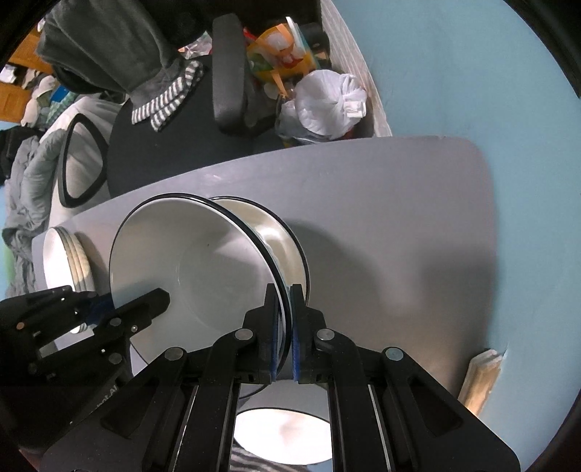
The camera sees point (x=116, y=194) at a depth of 0.495m.
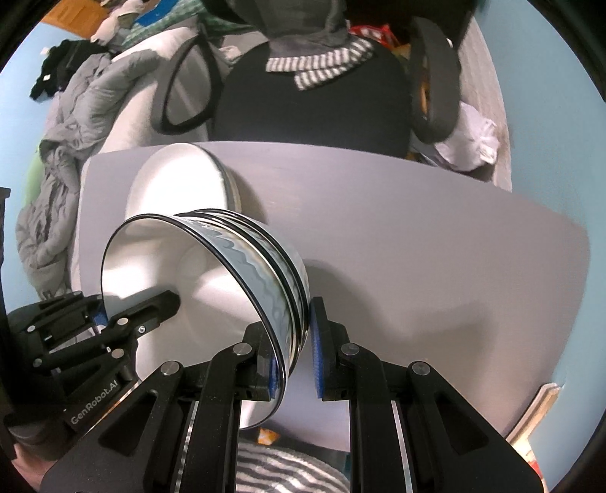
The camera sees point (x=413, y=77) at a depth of 0.358m.
